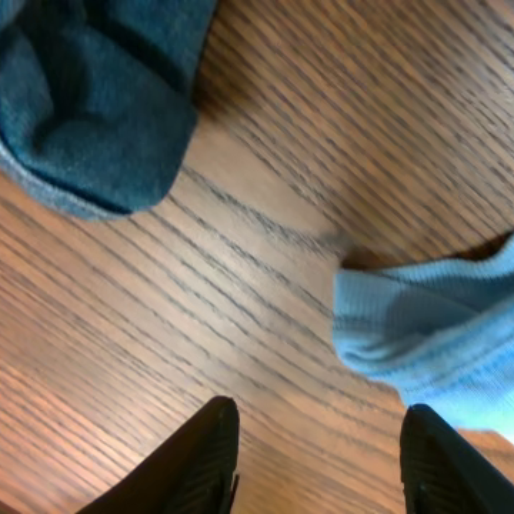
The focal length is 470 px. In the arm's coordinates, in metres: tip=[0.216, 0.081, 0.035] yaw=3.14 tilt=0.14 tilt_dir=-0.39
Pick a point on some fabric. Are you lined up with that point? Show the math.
Fabric: pixel (50, 80)
Where the gripper would land: (338, 320)
Gap right in the image ≈ -0.046 m
Gap up in the image ≈ 0.065 m
Image right, in the arm's axes = (cos(yaw), sin(yaw)) = (cos(3.14), sin(3.14)) = (-1.000, 0.002)
Image up, in the arm's axes = (-sin(yaw), cos(yaw)) = (-0.002, -1.000)
Move = gap right × image right + gap up × image up = -0.046 × (-1.000, 0.002) + 0.065 × (-0.002, -1.000) = (0.046, -0.065) m
Target = tip + move = (0.216, 0.081) + (0.046, -0.065) = (0.262, 0.016) m
Distance to move = √(0.046² + (-0.065)²) = 0.080 m
Lined up (within 0.02 m)? 0.080 ≥ 0.02, so no
